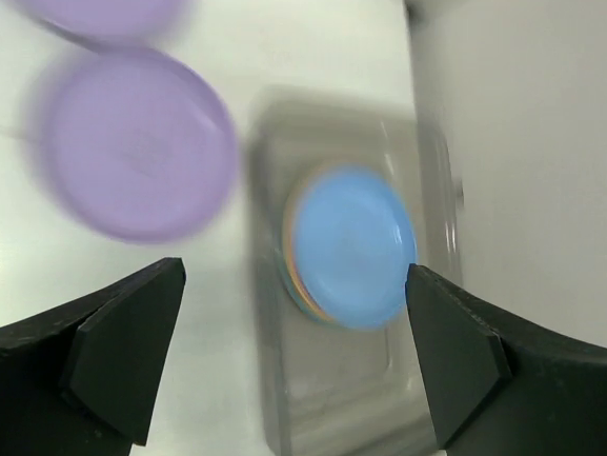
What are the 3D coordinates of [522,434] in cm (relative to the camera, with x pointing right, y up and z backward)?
(3.7, -3.5, -6.9)

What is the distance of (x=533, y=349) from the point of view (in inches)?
2.83

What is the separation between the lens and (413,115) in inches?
26.33

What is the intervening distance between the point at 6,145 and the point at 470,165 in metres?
0.607

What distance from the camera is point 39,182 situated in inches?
14.57

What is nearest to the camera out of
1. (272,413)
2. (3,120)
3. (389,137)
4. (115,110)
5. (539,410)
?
(539,410)

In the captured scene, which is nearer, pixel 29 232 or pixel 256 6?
pixel 29 232

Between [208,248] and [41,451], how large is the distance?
15.13 inches

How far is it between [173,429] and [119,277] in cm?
16.2

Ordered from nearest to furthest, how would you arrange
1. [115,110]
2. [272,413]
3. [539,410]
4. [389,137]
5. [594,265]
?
[539,410] → [115,110] → [272,413] → [594,265] → [389,137]

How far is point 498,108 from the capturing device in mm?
615

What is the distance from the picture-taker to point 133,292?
0.360 feet

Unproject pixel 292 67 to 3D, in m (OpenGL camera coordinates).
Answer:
(-0.014, 0.212, -0.546)

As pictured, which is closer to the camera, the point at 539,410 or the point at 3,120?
the point at 539,410

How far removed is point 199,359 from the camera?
43.9 centimetres

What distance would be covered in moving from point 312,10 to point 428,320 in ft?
1.860

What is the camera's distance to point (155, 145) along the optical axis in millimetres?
432

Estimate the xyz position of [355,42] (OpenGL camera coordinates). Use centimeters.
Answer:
(7.8, 27.9, -61.7)

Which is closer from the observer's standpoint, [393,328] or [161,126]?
[161,126]

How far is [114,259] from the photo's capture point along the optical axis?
0.400 metres

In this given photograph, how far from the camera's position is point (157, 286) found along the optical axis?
0.416 ft

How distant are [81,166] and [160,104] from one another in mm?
105

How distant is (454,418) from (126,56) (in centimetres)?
45.1
